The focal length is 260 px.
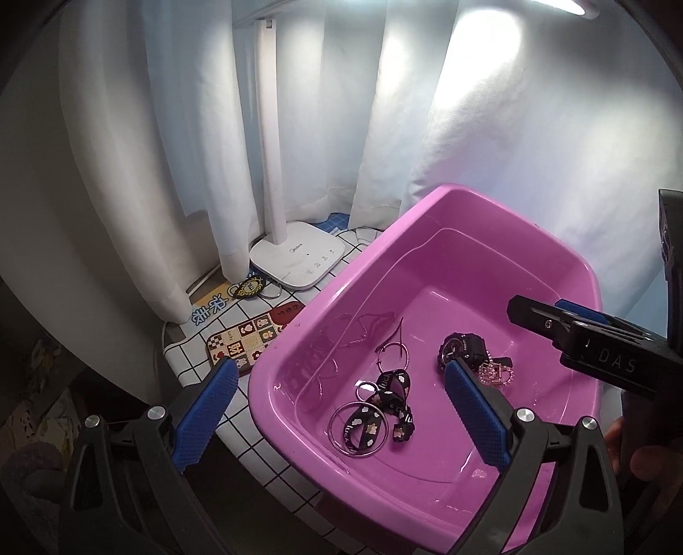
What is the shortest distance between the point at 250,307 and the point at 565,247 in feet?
1.545

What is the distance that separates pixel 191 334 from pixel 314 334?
0.952 ft

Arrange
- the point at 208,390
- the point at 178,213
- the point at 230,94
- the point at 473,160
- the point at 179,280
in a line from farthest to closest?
the point at 179,280 > the point at 178,213 > the point at 473,160 > the point at 230,94 > the point at 208,390

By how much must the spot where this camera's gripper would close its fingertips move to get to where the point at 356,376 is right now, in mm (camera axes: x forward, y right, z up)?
(199, 19, -84)

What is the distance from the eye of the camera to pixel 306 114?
321mm

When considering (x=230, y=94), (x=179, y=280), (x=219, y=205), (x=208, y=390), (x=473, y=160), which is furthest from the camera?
(x=179, y=280)

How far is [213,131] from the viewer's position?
0.766 ft

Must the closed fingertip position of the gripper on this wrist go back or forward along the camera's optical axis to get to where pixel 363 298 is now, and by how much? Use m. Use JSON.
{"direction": "forward", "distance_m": 0.100}

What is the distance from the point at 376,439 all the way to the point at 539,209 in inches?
15.18

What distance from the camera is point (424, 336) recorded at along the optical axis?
37.7 cm

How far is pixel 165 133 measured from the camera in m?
0.240

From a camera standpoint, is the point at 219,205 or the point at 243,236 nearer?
the point at 219,205

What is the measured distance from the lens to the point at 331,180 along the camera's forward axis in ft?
1.581

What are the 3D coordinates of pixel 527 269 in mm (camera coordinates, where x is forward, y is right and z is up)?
(304, 262, 24)

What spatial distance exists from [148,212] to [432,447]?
0.485m

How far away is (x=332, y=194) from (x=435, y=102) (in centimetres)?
31.0

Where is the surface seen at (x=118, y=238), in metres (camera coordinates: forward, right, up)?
(0.219, -0.260, 0.056)

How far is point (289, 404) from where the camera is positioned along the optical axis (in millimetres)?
168

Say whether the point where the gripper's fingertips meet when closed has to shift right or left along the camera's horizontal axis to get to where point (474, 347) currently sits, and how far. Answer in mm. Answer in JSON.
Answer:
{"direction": "right", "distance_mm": 165}

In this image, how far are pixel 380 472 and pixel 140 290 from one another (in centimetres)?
39.1

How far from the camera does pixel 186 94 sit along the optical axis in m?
0.195

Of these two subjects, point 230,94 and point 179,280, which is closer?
point 230,94

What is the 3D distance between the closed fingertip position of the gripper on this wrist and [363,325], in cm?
13.4

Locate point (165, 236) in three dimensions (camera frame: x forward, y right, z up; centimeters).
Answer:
(32.6, -26.7, 7.5)

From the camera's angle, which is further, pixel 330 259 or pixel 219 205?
pixel 330 259

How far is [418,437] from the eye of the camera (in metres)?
0.281

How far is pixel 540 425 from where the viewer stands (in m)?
0.056
